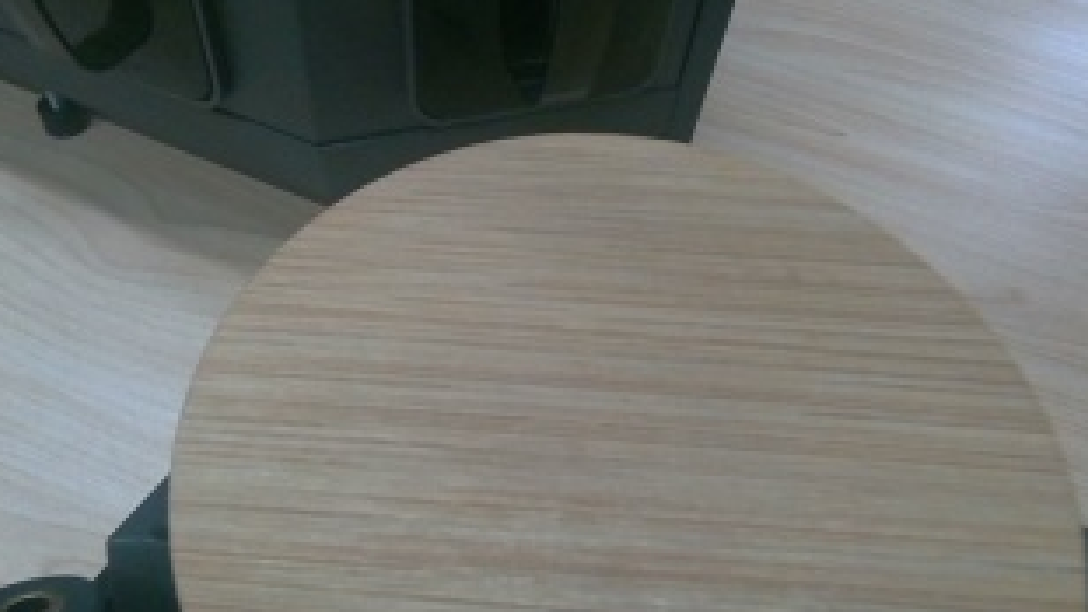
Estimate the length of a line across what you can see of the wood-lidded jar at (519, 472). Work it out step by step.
Real size ≈ 7.8 cm
Opposite edges: (173, 472), (1065, 472)
Apparent size = 1065 - 173 = 892 px
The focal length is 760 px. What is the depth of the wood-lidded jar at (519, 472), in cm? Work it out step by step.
Depth = focal length × real size / apparent size = 760 × 7.8 / 892 = 6.6 cm
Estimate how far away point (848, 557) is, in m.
0.063
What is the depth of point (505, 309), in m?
0.072
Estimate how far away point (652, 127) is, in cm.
26.5
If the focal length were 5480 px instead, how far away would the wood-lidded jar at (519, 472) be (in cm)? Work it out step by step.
Depth = focal length × real size / apparent size = 5480 × 7.8 / 892 = 47.9 cm
